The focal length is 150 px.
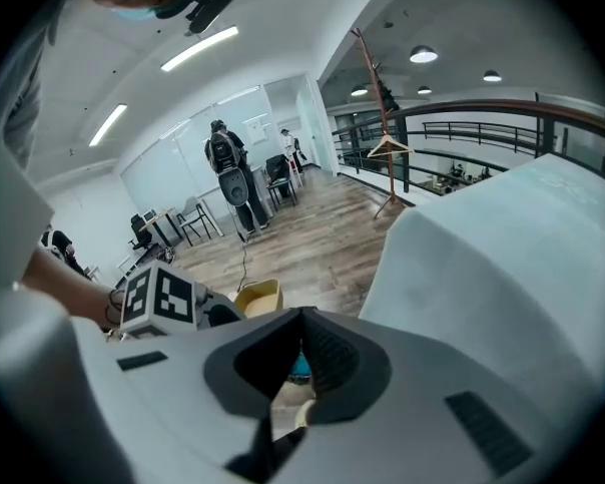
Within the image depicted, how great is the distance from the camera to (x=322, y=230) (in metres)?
1.55

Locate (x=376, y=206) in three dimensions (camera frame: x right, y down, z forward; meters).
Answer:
(0.845, -0.397, 1.601)

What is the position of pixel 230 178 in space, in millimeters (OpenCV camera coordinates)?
(-821, -716, 1542)

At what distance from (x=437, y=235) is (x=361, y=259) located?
3.412 feet

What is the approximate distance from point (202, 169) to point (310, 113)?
8.958 ft

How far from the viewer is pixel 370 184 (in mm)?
2071

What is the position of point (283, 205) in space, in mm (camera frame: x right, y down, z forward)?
(-319, -622, 2537)

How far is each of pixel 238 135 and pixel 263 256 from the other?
8.340 ft

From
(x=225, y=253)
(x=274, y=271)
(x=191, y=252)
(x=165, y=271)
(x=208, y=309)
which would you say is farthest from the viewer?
(x=191, y=252)

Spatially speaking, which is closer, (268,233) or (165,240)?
(268,233)

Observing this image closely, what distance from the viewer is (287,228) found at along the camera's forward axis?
5.931ft

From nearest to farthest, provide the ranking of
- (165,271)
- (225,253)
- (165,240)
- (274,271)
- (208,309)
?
(165,271), (208,309), (274,271), (225,253), (165,240)

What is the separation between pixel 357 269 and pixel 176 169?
378.3 cm

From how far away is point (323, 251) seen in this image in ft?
4.23

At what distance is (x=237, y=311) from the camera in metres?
0.24

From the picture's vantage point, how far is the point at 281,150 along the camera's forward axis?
106.48 inches

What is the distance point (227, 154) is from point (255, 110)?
1771 mm

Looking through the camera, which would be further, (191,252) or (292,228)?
(191,252)

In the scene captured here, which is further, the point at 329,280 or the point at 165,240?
the point at 165,240

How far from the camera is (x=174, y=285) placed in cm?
13.9

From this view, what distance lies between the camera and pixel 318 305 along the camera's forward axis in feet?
2.94

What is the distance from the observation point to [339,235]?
139.0 centimetres

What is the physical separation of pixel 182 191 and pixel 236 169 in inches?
87.94
